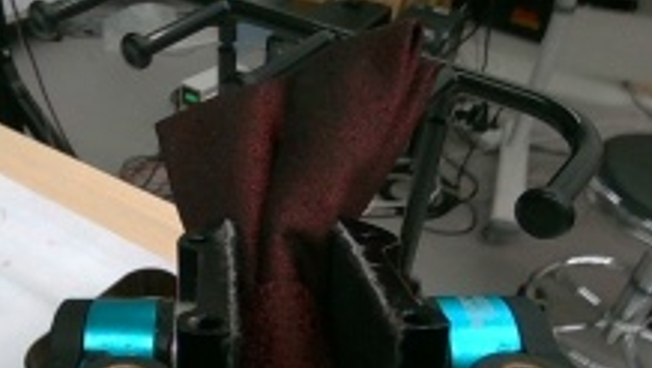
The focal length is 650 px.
[INFO] the spot at pixel (426, 333) camera range: 0.08 meters
[INFO] viewer distance to the spot at pixel (641, 40): 1.68 meters
[INFO] nearer of the spot at pixel (518, 243) and the spot at pixel (494, 315): the spot at pixel (494, 315)
